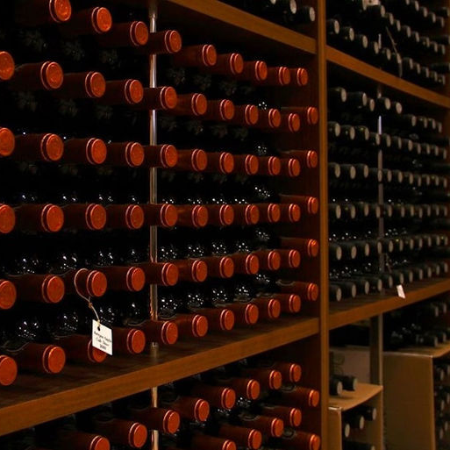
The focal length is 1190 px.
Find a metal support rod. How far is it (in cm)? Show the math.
Location: (380, 187)
Opposite edges: (378, 85), (382, 271)
Span in pixels = √((382 - 378)² + (271 - 85)²) = 186 px
Actual span ≈ 49.1 cm
Depth = focal length · actual span / span in pixels = 1190 · 49.1 / 186 = 314.1 cm
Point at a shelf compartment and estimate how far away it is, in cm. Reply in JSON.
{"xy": [383, 303], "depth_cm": 296.8}
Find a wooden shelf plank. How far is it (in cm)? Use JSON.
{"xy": [385, 77], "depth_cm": 299.8}
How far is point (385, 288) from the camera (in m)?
3.09
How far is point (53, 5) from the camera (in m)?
2.00
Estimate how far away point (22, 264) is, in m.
2.10
